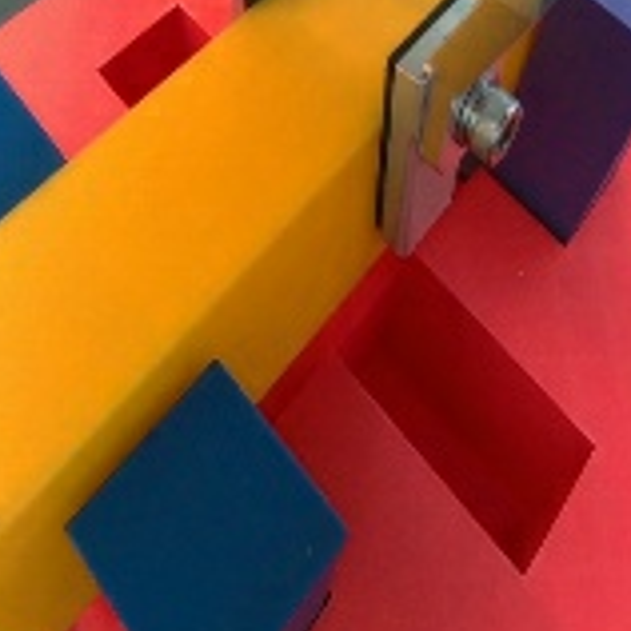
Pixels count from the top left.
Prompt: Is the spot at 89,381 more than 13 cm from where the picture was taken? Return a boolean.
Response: false

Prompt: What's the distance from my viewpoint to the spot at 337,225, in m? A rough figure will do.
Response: I'd say 0.12 m.

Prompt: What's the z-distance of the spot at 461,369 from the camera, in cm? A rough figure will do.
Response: 19 cm.

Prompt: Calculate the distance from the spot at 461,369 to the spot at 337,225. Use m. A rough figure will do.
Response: Around 0.09 m, point to point.

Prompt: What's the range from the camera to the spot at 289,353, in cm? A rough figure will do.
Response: Maybe 13 cm.

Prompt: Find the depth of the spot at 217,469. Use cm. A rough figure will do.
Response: It's roughly 9 cm from the lens.

